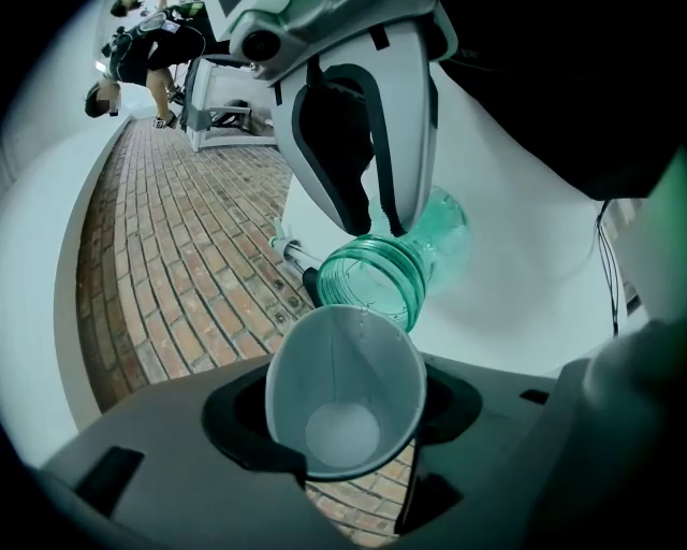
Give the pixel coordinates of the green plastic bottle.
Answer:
(377, 280)

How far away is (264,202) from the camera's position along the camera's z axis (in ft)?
2.284

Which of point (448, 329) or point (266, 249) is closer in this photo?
point (448, 329)

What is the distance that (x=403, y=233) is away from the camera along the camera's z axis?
83 mm

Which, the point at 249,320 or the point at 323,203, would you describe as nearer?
the point at 323,203

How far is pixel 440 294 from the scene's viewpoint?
29.2 centimetres

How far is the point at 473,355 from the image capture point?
0.300 m

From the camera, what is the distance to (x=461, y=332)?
300mm

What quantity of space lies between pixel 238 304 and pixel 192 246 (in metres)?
0.277

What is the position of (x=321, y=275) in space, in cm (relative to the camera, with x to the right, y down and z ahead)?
(-1.4, 0.1, 10.4)

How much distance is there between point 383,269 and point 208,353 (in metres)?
0.450

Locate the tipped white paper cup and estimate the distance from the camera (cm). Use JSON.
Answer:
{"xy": [346, 371], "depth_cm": 9.9}

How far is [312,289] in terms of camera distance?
41.1cm

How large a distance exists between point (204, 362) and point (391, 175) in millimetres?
480

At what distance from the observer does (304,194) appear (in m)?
0.383

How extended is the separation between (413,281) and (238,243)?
0.603 m

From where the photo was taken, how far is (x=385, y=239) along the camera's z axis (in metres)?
0.083

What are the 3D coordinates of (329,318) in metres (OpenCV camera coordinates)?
(-0.009, 0.030, 0.104)

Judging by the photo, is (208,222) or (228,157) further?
(228,157)
